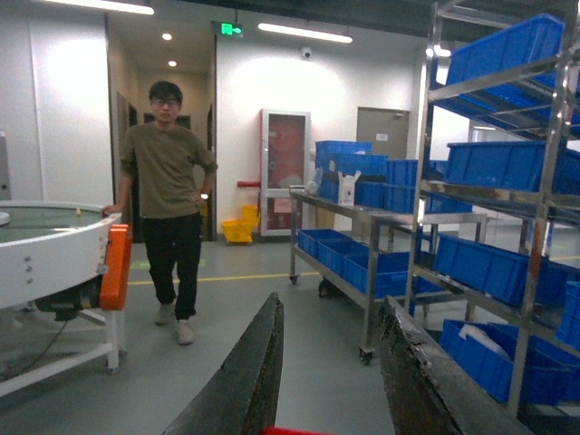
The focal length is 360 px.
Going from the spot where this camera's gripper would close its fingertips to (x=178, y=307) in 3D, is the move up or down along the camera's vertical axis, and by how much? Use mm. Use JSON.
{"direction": "down", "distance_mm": 521}

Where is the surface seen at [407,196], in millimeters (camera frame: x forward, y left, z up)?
(2175, -667, 182)

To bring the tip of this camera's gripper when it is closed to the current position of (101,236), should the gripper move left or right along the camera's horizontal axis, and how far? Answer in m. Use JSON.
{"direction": "left", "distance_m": 0.947}

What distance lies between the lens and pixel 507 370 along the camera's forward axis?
1410mm

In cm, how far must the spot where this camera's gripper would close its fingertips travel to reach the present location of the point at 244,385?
4.0

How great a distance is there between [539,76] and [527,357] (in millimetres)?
976

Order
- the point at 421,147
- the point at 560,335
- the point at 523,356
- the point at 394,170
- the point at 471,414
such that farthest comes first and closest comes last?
1. the point at 394,170
2. the point at 421,147
3. the point at 523,356
4. the point at 560,335
5. the point at 471,414

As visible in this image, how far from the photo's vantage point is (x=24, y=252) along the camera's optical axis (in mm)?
1366

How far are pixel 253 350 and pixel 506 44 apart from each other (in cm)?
167.5

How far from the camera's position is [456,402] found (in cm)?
6.5

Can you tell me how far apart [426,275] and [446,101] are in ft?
2.661

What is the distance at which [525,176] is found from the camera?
1272 mm

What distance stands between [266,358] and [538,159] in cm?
145.1

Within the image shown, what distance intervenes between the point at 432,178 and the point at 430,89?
0.528m

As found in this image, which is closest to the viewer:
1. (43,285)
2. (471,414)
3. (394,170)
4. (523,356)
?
(471,414)

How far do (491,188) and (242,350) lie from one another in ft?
5.025

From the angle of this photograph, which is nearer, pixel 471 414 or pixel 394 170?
pixel 471 414

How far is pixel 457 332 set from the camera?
5.500 feet

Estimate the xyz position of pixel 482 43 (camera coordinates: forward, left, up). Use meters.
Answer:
(1.470, -0.761, 0.750)

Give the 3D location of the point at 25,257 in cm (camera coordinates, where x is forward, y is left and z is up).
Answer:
(137.0, 102.2, -11.8)

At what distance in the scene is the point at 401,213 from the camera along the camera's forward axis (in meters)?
2.241

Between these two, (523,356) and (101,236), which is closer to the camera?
(523,356)

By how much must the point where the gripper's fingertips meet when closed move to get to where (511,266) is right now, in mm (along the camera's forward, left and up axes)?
(1226, -783, -125)

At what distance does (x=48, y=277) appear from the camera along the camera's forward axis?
1.453 meters

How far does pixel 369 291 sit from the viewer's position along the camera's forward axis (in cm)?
205.9

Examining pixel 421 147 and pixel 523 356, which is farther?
pixel 421 147

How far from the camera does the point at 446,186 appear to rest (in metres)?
1.560
